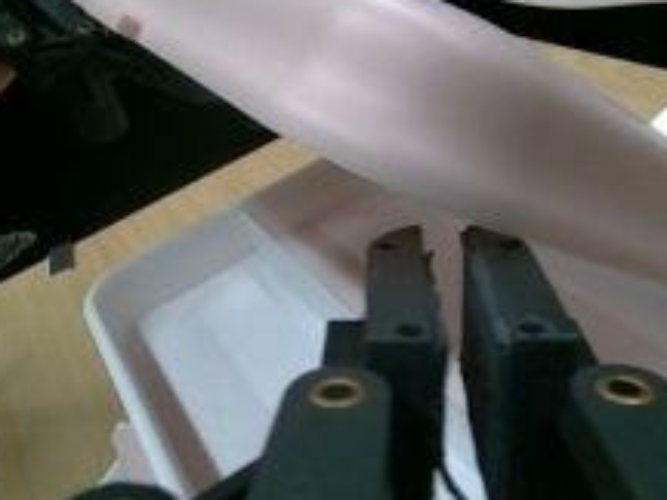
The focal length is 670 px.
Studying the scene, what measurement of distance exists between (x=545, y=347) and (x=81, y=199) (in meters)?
1.088

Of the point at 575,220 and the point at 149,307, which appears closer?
the point at 575,220

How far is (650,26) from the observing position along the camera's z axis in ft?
5.144

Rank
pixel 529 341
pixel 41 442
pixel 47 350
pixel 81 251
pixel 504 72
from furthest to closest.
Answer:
pixel 81 251 > pixel 47 350 > pixel 41 442 > pixel 504 72 > pixel 529 341

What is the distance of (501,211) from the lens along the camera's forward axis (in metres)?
0.092

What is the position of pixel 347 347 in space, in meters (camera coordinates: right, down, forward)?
(0.002, 0.013, 0.091)

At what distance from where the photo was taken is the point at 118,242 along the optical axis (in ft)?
1.946

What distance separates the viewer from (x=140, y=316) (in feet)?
0.996

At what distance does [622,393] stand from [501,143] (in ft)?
0.119

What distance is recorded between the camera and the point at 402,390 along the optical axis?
7.8 centimetres

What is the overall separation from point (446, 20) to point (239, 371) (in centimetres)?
19.4

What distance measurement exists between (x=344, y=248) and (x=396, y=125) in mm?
206

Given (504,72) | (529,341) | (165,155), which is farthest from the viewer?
(165,155)

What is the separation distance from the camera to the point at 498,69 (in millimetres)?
96

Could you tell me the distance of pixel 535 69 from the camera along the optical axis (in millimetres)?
88

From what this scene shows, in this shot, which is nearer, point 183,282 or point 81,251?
point 183,282

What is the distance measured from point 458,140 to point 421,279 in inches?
0.78

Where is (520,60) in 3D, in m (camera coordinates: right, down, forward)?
(0.026, -0.026, 0.090)

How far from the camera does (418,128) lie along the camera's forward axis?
102 mm

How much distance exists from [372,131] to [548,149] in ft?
0.095

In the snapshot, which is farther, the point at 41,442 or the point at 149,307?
the point at 41,442

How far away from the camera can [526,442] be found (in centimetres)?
7.7

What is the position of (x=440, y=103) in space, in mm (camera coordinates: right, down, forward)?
(17, -23, 103)
